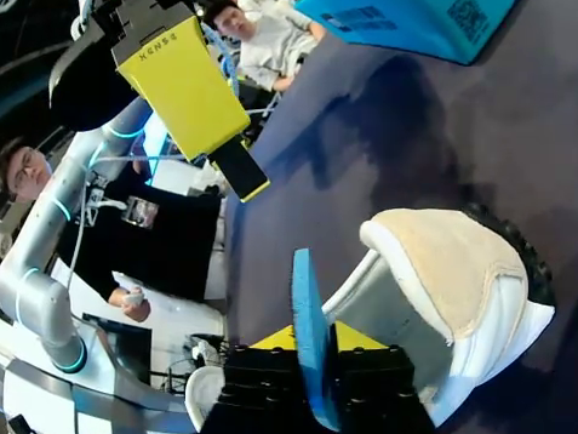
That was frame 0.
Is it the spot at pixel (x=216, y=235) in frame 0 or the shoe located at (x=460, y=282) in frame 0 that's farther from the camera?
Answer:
spot at pixel (x=216, y=235) in frame 0
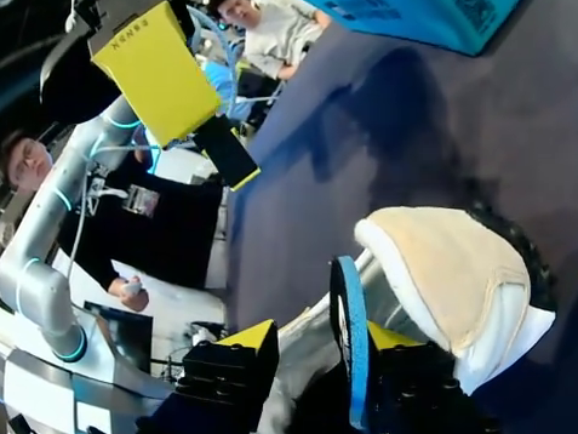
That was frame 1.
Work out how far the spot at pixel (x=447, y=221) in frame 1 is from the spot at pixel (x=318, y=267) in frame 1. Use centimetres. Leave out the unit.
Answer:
23.2
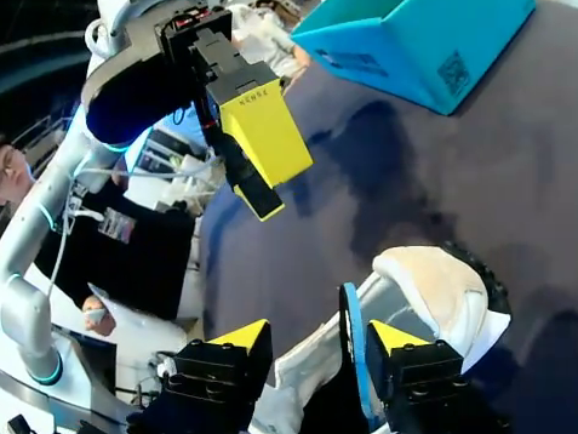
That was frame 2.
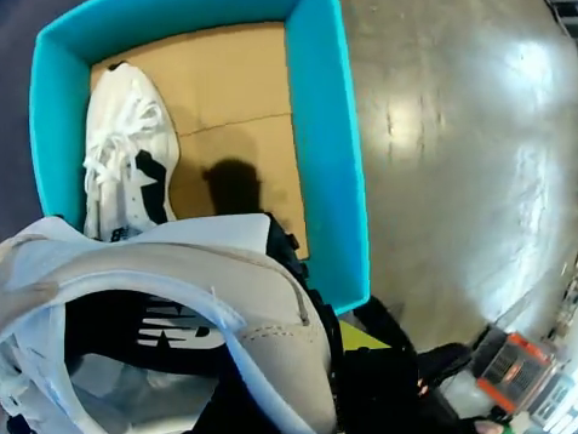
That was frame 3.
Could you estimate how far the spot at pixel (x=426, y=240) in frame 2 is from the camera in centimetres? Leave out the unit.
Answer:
21.7
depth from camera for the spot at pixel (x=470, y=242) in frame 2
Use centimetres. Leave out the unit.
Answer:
17.9
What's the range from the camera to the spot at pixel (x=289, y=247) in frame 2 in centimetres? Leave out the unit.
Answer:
39.6
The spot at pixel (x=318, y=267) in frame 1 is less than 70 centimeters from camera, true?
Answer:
yes
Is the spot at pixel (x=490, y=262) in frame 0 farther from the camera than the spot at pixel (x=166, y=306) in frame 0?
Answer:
no
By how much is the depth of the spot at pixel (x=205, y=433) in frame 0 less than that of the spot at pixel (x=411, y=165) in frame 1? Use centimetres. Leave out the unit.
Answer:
16.4
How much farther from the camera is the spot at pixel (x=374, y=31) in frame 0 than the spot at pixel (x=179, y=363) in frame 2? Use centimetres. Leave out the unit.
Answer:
19.8
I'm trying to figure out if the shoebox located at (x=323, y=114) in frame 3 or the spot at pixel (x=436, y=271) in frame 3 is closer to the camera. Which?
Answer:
shoebox located at (x=323, y=114) in frame 3
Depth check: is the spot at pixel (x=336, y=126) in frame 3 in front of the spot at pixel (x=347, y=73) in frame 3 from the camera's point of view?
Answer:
no
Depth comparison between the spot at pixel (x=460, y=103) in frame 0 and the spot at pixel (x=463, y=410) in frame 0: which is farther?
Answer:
spot at pixel (x=460, y=103) in frame 0
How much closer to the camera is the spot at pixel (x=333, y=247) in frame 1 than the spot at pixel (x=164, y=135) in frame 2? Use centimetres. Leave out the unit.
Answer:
400.0
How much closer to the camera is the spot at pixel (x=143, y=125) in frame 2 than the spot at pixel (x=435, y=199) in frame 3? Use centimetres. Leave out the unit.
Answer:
126.9
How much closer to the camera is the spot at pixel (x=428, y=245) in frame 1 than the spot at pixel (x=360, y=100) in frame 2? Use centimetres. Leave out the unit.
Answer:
33.3
